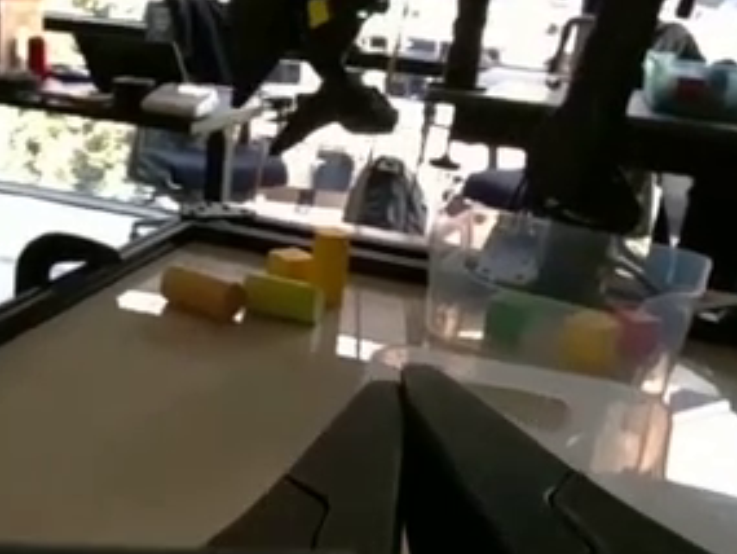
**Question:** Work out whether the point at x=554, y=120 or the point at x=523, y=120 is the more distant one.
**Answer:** The point at x=523, y=120

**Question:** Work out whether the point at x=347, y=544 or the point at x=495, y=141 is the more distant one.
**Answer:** The point at x=495, y=141

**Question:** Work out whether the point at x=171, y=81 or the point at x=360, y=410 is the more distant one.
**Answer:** The point at x=171, y=81

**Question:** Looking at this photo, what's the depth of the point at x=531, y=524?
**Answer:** 6.6cm

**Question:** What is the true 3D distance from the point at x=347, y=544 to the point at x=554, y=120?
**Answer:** 69.4cm

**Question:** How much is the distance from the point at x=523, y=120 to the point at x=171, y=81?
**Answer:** 148.6cm

